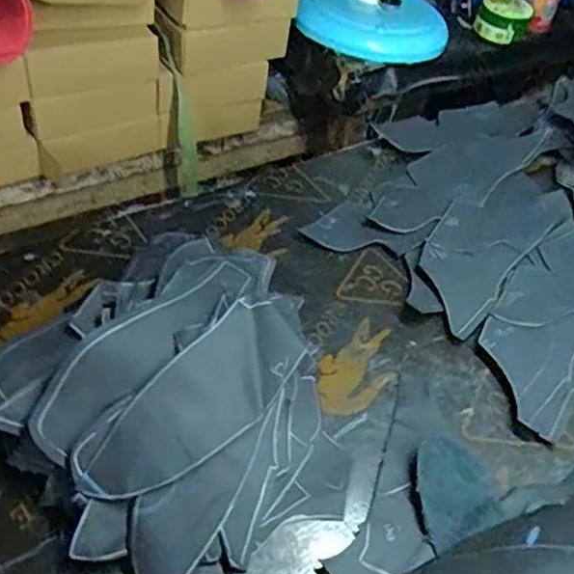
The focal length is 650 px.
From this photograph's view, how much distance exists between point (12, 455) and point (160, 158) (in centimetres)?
82.8

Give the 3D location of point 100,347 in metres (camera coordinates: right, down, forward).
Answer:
(-0.126, 0.041, 0.439)

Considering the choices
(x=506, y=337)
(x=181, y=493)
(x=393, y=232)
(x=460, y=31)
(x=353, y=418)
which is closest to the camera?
(x=181, y=493)

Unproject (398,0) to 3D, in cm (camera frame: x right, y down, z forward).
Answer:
(19.9, -50.9, 116.2)

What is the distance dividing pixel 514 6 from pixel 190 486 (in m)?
1.13

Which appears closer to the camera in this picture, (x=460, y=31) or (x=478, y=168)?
(x=478, y=168)

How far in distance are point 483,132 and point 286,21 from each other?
45.5 cm

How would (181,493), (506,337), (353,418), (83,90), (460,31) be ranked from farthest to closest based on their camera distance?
(460,31)
(83,90)
(506,337)
(353,418)
(181,493)

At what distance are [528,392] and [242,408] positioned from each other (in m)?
0.24

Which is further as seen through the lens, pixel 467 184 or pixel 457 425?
pixel 467 184

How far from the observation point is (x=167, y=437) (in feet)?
1.39

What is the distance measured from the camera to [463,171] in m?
0.74

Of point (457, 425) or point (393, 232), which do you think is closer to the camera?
point (457, 425)

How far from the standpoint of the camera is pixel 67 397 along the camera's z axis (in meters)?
0.43

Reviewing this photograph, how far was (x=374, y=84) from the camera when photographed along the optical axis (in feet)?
3.70

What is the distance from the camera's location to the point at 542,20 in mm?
1258

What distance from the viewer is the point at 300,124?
1317mm

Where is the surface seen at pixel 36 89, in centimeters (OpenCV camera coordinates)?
(-36.6, -28.8, 94.8)

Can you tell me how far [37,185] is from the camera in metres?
1.08

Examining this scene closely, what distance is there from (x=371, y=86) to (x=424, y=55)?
12.7 cm

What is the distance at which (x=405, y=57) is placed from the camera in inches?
44.99

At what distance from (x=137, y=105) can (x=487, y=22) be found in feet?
2.16

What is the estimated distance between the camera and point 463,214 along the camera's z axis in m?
0.68
